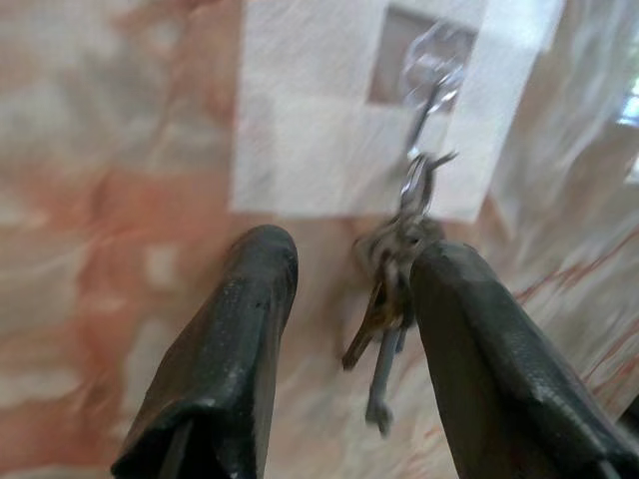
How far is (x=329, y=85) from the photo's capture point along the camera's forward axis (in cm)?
9.8

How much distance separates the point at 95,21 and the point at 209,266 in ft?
0.19

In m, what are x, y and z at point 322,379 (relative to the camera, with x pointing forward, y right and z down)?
(0.154, 0.001, 0.053)

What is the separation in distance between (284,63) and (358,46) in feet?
0.07

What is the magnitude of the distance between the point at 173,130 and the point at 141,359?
0.209 feet

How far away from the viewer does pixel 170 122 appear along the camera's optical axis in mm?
85

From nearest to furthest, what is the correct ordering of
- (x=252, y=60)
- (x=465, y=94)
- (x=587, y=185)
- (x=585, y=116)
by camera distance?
(x=252, y=60) < (x=465, y=94) < (x=585, y=116) < (x=587, y=185)

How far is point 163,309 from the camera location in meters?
0.10

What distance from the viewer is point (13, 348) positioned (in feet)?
0.30

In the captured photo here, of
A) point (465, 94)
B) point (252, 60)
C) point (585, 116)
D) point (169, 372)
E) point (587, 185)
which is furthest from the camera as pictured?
point (587, 185)

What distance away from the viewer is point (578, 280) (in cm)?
25.0

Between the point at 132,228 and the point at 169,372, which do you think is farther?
the point at 132,228

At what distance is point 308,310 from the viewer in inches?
5.16

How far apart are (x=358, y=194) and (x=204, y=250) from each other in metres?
0.05

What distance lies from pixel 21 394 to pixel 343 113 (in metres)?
0.10

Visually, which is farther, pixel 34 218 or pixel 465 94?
pixel 465 94

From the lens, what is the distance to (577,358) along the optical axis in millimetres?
346

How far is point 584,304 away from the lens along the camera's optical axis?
28.0 centimetres

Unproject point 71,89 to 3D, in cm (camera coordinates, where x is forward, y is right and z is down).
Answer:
(7.3, -4.6, -2.8)

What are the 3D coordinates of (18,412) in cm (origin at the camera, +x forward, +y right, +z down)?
(9.9, -7.5, 4.2)

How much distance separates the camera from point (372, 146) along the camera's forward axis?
113 millimetres
